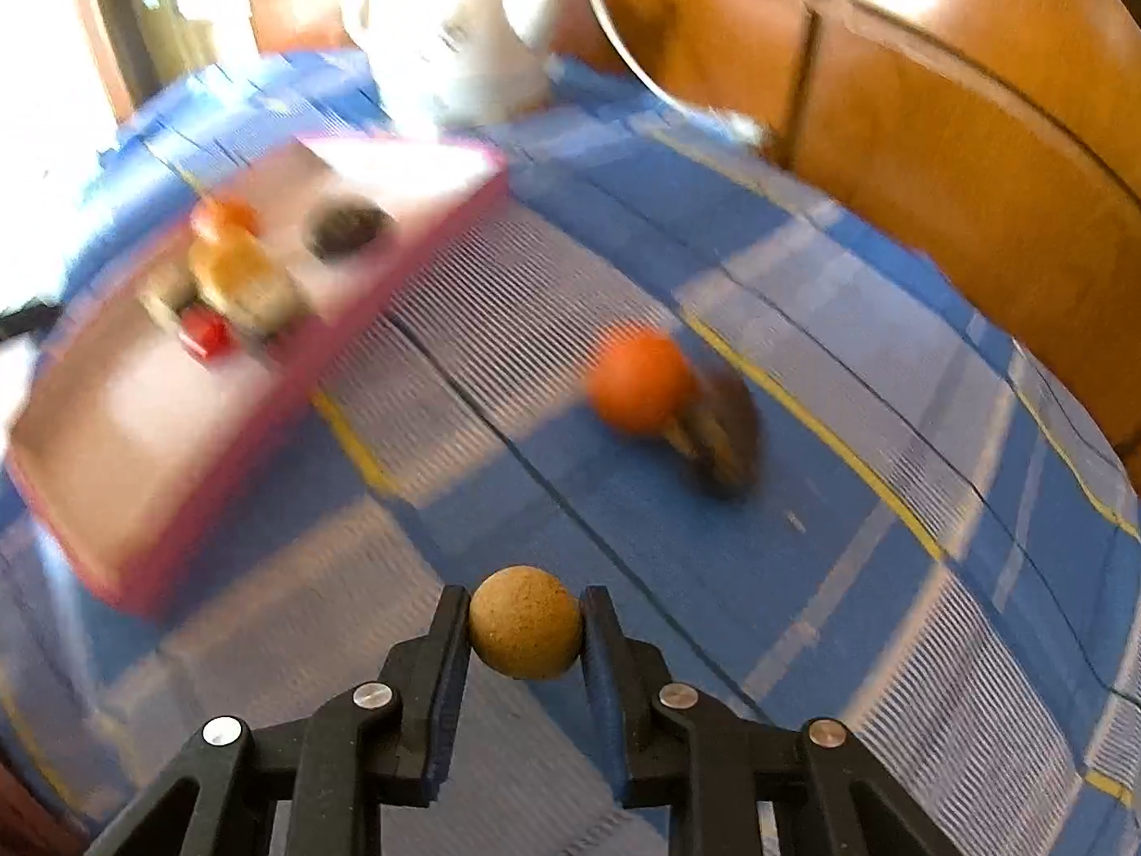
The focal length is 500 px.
Prompt: Real size question: the small tan round fruit at (527, 627) or the orange at (640, 380), which is bigger?
A: the orange B: the small tan round fruit
Response: A: the orange

Prompt: Pick the blue checked cloth at (944, 568) as your reference: is the small tan round fruit at (527, 627) to the left or to the right in the frame?
A: right B: left
Response: B: left

Prompt: Which way, left or right, should the orange at (640, 380) be dragged across the image to reach the blue checked cloth at (944, 568)?
A: left B: right
Response: B: right

Prompt: In comparison to the orange at (640, 380), how is the small tan round fruit at (527, 627) placed relative to the camera: closer or farther?
A: closer B: farther
Response: A: closer

